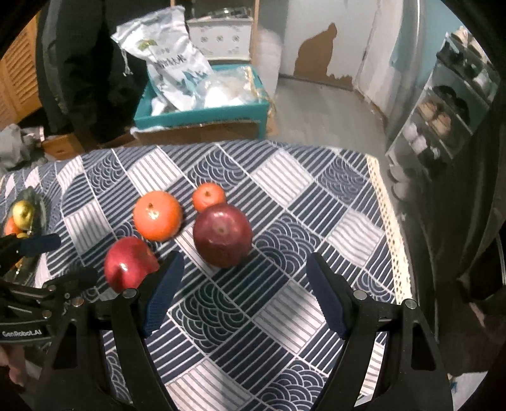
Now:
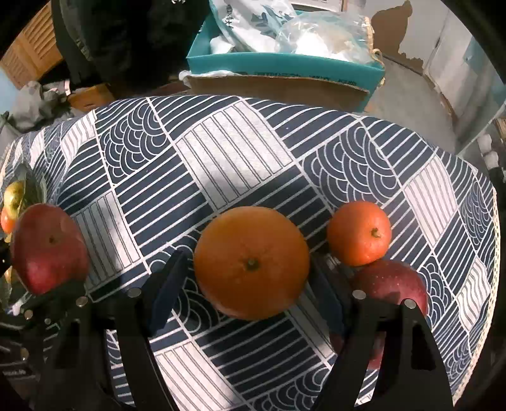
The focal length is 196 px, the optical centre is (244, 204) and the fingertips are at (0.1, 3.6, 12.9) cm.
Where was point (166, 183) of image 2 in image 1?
[124, 194]
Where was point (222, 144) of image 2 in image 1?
[149, 171]
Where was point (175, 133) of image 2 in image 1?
[127, 168]
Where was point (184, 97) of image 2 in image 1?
[132, 148]
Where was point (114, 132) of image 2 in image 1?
[95, 169]
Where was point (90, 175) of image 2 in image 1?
[82, 192]
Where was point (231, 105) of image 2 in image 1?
[153, 150]
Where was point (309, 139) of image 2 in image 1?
[190, 161]
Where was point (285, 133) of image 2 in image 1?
[179, 161]
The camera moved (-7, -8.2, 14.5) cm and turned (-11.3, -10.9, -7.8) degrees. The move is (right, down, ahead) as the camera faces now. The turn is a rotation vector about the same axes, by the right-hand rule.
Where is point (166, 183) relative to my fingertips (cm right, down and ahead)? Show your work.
Match in image 1: (124, 194)
Lens distortion: too large to triangulate
Estimated depth ≈ 15.6 cm
Right of the camera ≈ -6.7 cm
Down from the camera ≈ -1.8 cm
Offset = (right, down, depth) - fingertips = (-6.7, -1.8, 15.6) - (0.1, 3.6, 12.9) = (-6.8, -5.4, 2.7) cm
Would the fingertips close on that exact spot? no
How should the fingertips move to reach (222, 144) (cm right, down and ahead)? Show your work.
Match in image 1: (149, 171)
Lens distortion: too large to triangulate
Estimated depth ≈ 15.5 cm
Right of the camera ≈ -1.8 cm
Down from the camera ≈ -5.0 cm
Offset = (right, down, depth) - fingertips = (-1.8, -5.0, 15.5) - (0.1, 3.6, 12.9) = (-1.9, -8.6, 2.6) cm
Would the fingertips close on that exact spot? no
